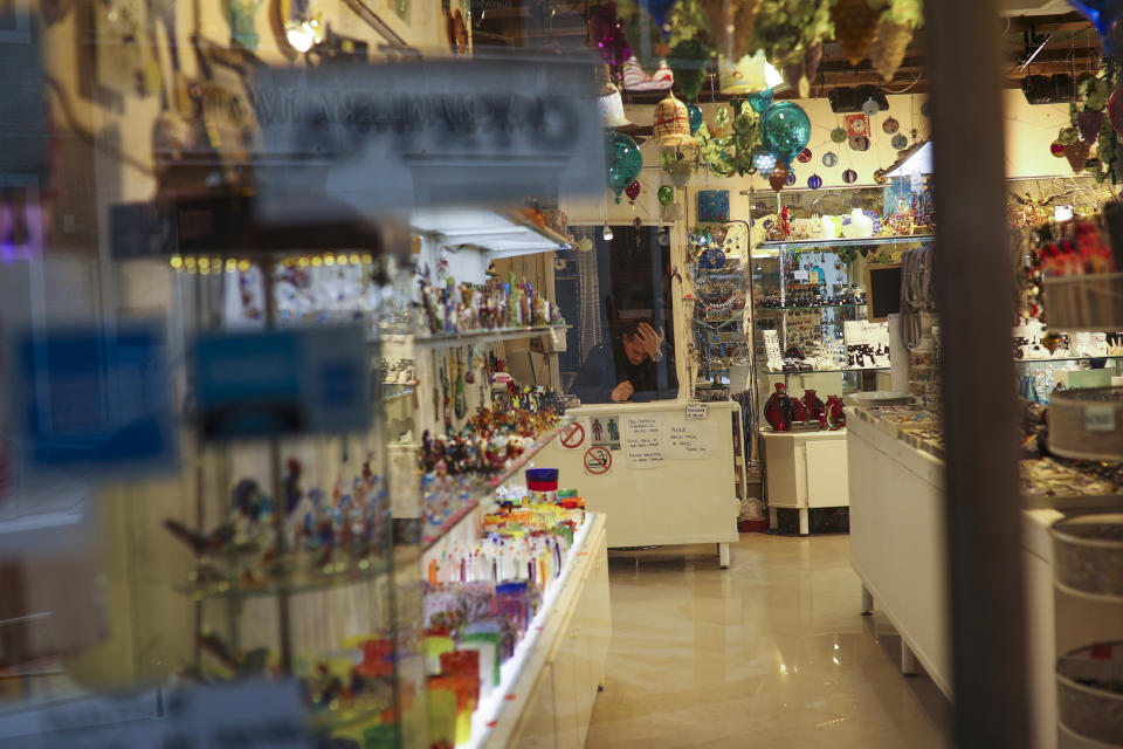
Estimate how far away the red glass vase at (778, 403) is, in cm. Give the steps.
Edge pixels: (779, 382), (779, 431)
Actual size: about 37.2 cm
Apparent size = 431 - 382 = 49 px
Focal length: about 960 px
Distance = focal length * actual size / apparent size = 960 * 37.2 / 49 = 728.8 cm
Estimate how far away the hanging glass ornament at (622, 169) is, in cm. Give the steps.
Edge pixels: (616, 131), (616, 198)
Actual size: about 34.7 cm
Apparent size = 198 - 131 = 67 px
Distance = focal length * actual size / apparent size = 960 * 34.7 / 67 = 497.2 cm
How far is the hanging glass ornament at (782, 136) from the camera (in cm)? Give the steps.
Edge pixels: (787, 100), (787, 164)
Actual size: about 31.5 cm
Apparent size = 164 - 100 = 64 px
Distance = focal length * actual size / apparent size = 960 * 31.5 / 64 = 472.5 cm
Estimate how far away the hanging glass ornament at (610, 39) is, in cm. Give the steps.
Edge pixels: (596, 4), (619, 67)
Actual size: about 15.8 cm
Apparent size = sqrt((619 - 596)^2 + (67 - 4)^2) = 67 px
Distance = focal length * actual size / apparent size = 960 * 15.8 / 67 = 226.4 cm
